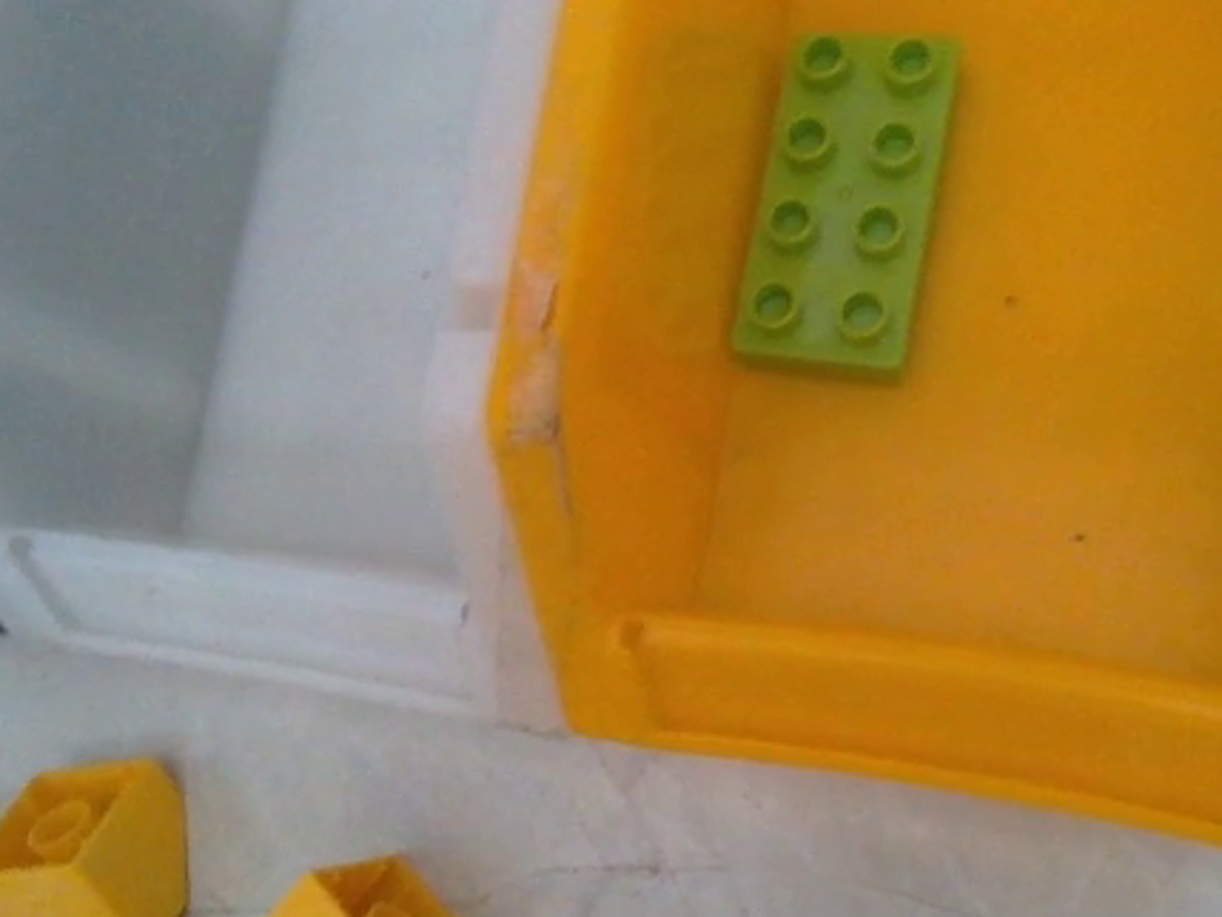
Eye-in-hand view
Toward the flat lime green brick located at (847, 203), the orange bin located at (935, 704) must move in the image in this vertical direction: up.
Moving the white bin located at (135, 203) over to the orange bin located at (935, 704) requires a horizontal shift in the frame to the right.
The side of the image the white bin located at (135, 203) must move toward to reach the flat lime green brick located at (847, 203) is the right.
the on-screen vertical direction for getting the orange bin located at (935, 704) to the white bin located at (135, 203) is up
